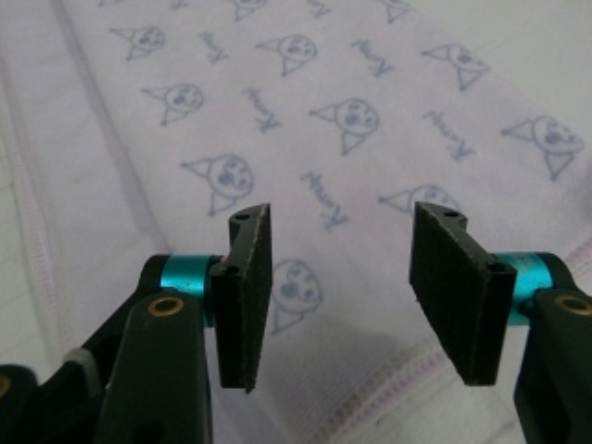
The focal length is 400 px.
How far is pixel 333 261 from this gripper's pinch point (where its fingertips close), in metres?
0.039

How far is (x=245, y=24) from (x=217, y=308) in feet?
0.668

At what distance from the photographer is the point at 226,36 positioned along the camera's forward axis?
22.7cm

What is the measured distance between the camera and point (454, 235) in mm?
84

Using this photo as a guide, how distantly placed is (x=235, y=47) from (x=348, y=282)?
15.0 centimetres

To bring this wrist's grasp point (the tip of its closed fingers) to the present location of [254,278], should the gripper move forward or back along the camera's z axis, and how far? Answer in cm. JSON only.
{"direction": "back", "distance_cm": 3.2}

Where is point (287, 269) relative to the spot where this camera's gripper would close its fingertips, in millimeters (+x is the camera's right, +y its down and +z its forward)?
(-13, 11, 36)

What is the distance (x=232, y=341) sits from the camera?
0.075 meters

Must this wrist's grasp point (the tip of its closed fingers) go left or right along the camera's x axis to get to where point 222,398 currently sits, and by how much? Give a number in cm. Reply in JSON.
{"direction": "left", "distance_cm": 3.3}

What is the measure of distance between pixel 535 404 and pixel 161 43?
0.784ft

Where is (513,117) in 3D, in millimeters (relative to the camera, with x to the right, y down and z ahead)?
(99, -48, 182)

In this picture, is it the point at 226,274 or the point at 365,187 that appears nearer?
the point at 226,274

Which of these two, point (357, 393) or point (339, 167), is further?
point (339, 167)

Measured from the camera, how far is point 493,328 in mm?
73

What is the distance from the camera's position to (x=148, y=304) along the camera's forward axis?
0.226 feet

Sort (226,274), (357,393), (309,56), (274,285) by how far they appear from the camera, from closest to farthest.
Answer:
1. (226,274)
2. (357,393)
3. (274,285)
4. (309,56)

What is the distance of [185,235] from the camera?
0.519ft

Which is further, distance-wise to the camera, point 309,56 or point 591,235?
point 309,56

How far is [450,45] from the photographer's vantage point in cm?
20.8

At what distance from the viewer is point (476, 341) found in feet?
0.243

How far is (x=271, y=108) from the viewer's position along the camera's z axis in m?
0.195

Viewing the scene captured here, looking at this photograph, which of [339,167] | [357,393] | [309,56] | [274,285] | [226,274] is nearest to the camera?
[226,274]

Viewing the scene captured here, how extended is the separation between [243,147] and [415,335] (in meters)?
0.108

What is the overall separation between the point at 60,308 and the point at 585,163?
21.9 centimetres

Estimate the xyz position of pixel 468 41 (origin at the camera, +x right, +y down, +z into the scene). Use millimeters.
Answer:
(91, -95, 209)

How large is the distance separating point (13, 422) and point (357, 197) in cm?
13.7

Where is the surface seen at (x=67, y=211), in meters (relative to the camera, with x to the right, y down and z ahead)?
(-0.099, -0.004, 0.174)
